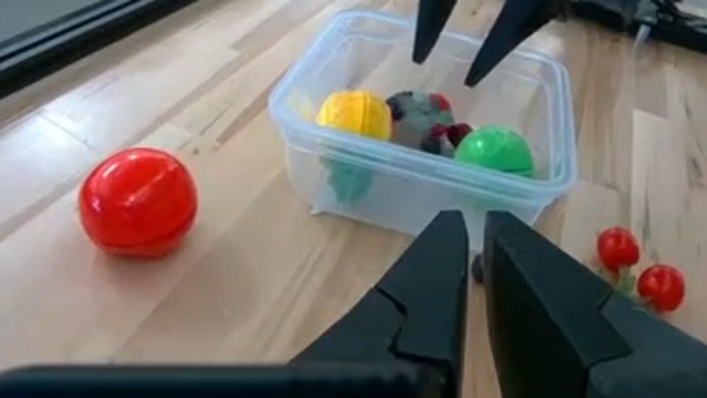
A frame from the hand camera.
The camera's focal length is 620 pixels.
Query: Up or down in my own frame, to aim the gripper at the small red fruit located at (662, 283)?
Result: Down
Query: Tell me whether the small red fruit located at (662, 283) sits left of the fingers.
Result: Nope
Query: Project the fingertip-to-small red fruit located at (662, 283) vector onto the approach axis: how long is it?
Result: 0.199 m
